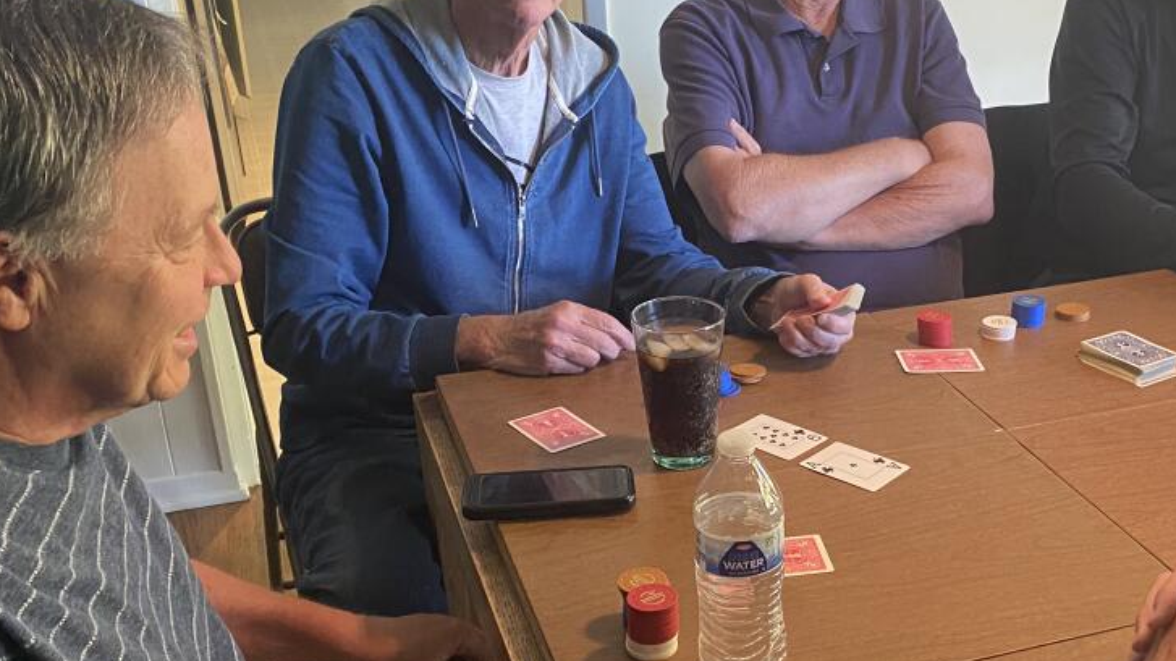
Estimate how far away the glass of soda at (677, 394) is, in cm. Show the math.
Endpoints: (677, 296), (677, 470)
Actual size ≈ 18.4 cm
Apparent size = 470 − 296 = 174 px
Focal length ≈ 1360 px
Depth = focal length × actual size / apparent size = 1360 × 18.4 / 174 = 143.8 cm
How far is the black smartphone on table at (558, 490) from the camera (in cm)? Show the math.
Endpoints: (461, 500), (636, 487)
Actual size ≈ 17.8 cm
Apparent size = √((636 − 461)² + (500 − 487)²) = 175 px
Depth = focal length × actual size / apparent size = 1360 × 17.8 / 175 = 138.3 cm
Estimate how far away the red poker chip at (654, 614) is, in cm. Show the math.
Endpoints: (651, 583), (651, 645)
Actual size ≈ 5.3 cm
Apparent size = 645 − 583 = 62 px
Depth = focal length × actual size / apparent size = 1360 × 5.3 / 62 = 116.3 cm
